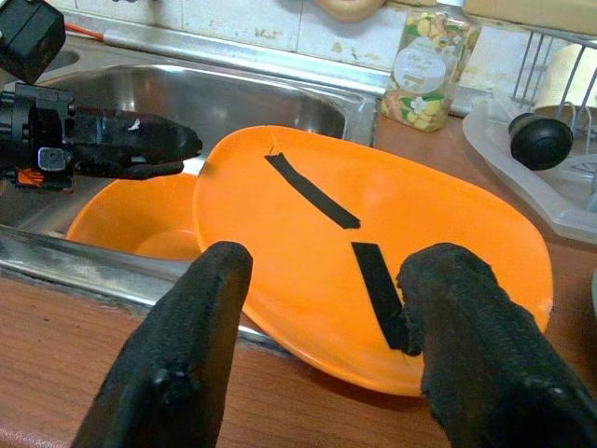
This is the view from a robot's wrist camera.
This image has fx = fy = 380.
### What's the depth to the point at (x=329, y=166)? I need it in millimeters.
The point at (x=329, y=166) sits about 307 millimeters away.

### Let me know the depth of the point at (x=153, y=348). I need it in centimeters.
Looks like 6.2 centimeters.

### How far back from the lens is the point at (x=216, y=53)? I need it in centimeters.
The depth is 56.7 centimeters.

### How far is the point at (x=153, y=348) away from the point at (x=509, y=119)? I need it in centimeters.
Approximately 48.9 centimeters.

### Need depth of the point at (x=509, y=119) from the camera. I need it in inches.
Estimated at 17.4 inches.

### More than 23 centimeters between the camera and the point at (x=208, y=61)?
Yes.

